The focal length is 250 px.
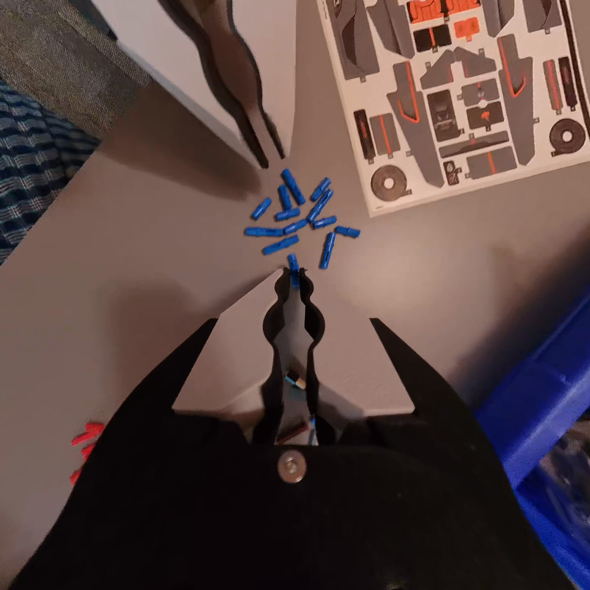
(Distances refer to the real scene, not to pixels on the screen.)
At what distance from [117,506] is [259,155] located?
0.13 m

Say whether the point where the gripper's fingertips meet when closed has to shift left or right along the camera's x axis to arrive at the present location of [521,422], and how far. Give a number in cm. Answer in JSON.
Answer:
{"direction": "right", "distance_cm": 11.6}

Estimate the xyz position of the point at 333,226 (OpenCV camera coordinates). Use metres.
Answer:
(0.026, -0.046, 0.166)

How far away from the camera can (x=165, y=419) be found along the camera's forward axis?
0.200 ft

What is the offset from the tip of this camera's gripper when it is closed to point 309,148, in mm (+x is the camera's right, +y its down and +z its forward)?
(9, -82, 11)

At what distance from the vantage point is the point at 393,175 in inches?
6.50

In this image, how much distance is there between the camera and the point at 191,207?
163 millimetres

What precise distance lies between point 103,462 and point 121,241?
0.15 m

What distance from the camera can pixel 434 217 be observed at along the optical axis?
0.17m

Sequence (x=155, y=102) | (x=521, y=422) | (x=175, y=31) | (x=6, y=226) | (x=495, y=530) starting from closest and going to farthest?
(x=495, y=530), (x=175, y=31), (x=521, y=422), (x=155, y=102), (x=6, y=226)

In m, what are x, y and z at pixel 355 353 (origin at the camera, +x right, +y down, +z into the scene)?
(0.020, 0.019, 0.080)

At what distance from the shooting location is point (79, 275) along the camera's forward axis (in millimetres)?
162

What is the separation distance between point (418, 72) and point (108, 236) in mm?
230

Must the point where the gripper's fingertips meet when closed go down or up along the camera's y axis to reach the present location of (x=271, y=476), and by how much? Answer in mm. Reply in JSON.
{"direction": "down", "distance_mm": 50}

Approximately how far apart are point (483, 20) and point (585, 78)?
7.9 centimetres

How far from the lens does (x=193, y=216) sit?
0.16 metres

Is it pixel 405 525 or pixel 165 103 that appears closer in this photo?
pixel 405 525

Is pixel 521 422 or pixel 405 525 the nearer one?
pixel 405 525

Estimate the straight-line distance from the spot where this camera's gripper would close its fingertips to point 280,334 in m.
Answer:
0.05

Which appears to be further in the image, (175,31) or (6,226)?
(6,226)

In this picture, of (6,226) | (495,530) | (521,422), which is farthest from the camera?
(6,226)

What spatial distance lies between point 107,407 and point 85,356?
3.7cm

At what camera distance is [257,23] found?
8.1 centimetres

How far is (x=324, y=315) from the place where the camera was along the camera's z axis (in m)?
0.10

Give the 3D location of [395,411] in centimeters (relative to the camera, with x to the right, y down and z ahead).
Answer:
(2.6, 3.0, 6.4)

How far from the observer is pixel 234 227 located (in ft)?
0.54

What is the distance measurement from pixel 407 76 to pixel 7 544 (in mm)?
411
